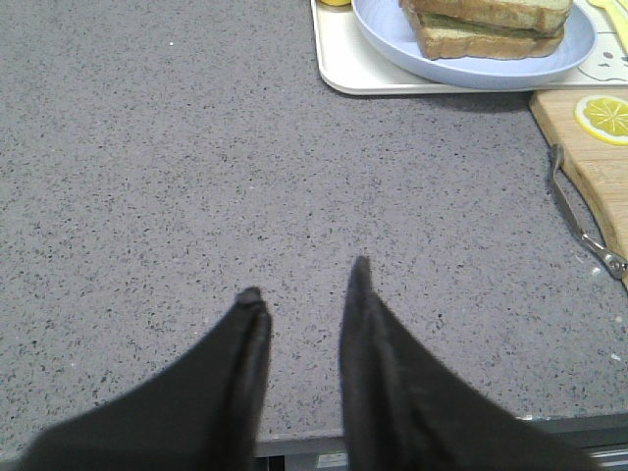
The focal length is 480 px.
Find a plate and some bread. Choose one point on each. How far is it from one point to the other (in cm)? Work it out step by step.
Plate: pixel (383, 22), depth ≈ 48.5 cm
Bread: pixel (445, 38), depth ≈ 42.3 cm
Difference in the image plane ≈ 6.1 cm
Depth difference = 48.5 − 42.3 = 6.2 cm
Straight-line distance = √(difference in the image plane² + depth difference²) = √(6.1² + 6.2²) = 8.7 cm
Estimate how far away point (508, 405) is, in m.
0.271
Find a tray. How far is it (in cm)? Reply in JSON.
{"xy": [351, 68], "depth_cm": 44.8}
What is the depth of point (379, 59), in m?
0.458
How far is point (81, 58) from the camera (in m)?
0.444
